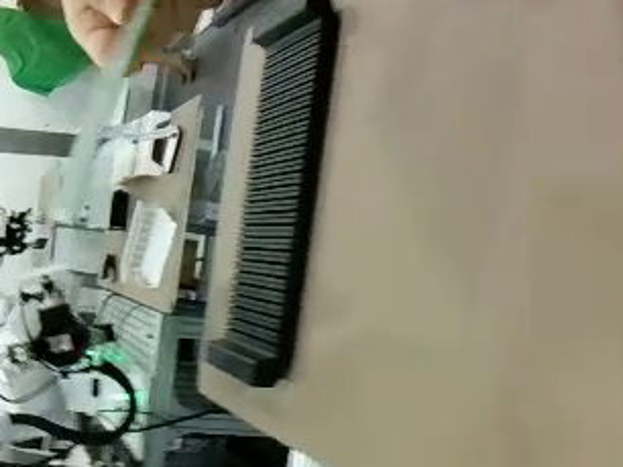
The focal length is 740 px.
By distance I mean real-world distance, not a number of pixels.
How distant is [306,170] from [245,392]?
0.318 metres

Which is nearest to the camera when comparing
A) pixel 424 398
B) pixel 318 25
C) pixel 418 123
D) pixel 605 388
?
pixel 605 388

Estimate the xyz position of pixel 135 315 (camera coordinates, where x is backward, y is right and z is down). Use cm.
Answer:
(-225.9, -55.6, 25.3)

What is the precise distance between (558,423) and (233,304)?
1.909 feet

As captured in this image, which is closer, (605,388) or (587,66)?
(605,388)

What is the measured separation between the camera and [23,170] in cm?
501.1

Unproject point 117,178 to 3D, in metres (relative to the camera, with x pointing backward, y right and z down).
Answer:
(-2.613, -0.706, -0.209)

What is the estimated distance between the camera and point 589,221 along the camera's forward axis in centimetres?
47.4

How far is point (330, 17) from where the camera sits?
0.868 m

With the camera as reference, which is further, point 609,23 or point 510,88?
point 510,88

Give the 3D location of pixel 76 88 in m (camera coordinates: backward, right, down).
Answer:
(-5.091, -1.688, -1.080)

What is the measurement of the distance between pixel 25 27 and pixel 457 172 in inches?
179.92

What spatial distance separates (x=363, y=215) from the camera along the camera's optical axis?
0.751 meters

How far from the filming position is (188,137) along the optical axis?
6.606 ft

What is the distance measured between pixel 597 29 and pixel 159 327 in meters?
1.702

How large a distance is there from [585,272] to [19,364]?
84.8cm

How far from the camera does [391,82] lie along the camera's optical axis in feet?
2.438

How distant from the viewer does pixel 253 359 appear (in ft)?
2.792

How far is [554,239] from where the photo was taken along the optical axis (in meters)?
0.503

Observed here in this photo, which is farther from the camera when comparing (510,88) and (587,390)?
(510,88)

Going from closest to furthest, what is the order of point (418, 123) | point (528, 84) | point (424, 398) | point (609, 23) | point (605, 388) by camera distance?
point (605, 388) → point (609, 23) → point (528, 84) → point (424, 398) → point (418, 123)

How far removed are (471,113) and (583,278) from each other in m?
0.199

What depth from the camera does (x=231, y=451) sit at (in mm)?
2213
